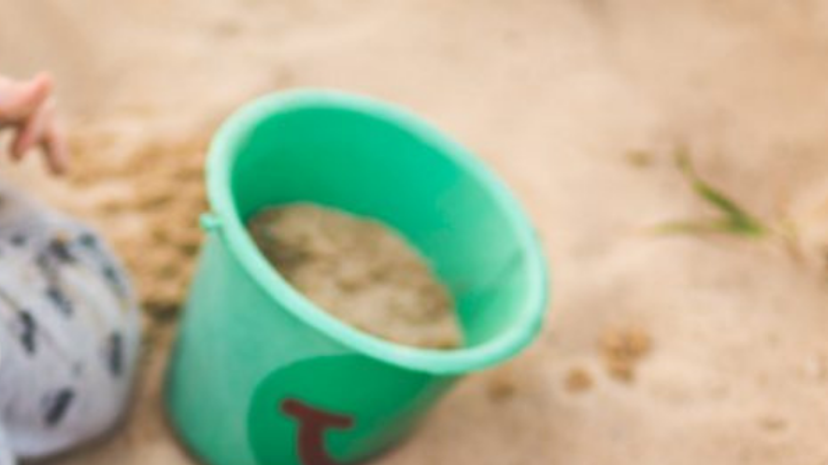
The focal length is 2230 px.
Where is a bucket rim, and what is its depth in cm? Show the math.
Pixel: (321, 317)
Endpoints: (215, 133), (534, 337)
Apparent size = √((534 - 215)² + (337 - 133)²) = 379 px
Real size ≈ 16.6 cm
Distance from the camera = focal length × real size / apparent size = 2230 × 16.6 / 379 = 97.7 cm
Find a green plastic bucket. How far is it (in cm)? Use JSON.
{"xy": [296, 349], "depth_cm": 98.2}
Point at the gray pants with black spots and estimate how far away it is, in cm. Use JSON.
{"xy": [24, 418], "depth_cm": 103.6}
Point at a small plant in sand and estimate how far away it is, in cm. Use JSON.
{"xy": [789, 236], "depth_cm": 116.2}
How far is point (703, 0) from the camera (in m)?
1.259
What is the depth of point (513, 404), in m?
1.095
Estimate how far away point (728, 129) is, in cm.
121.1
